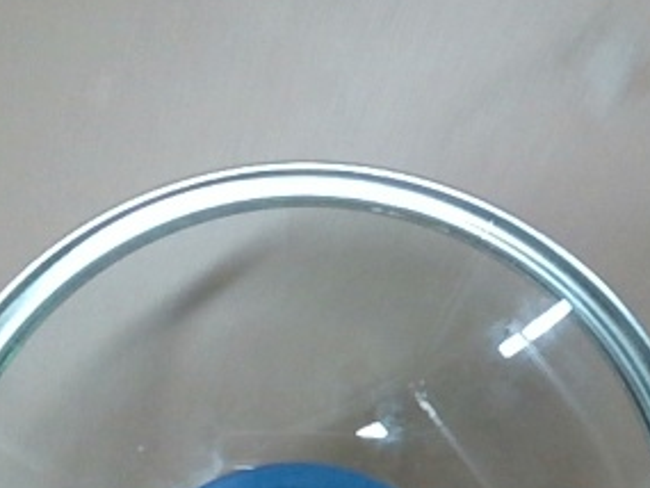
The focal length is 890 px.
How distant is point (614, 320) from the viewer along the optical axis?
18.5cm

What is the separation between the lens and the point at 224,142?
11.44 inches

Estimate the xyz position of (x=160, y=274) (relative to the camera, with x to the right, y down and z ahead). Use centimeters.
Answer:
(-5.2, 1.0, 28.3)

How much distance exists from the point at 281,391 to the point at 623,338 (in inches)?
5.00

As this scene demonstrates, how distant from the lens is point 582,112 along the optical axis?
0.287 metres

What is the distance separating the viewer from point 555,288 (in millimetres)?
188

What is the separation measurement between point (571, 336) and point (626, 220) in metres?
0.044

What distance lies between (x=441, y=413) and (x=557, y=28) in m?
0.128

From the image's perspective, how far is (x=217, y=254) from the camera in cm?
28.5

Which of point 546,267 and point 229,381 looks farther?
point 229,381

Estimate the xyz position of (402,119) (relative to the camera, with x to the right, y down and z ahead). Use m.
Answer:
(0.025, -0.039, 0.289)

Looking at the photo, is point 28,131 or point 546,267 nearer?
point 546,267

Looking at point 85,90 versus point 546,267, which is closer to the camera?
point 546,267

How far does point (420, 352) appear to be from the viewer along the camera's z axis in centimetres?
27.9

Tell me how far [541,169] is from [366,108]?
0.060 meters

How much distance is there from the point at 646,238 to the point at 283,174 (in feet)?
0.489

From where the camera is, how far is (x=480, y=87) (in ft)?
0.945

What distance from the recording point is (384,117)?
11.38 inches

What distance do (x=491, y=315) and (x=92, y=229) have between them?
0.136 meters

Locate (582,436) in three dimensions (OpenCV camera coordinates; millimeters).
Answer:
(81, 60, 269)

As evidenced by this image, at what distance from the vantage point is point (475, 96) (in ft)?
0.945
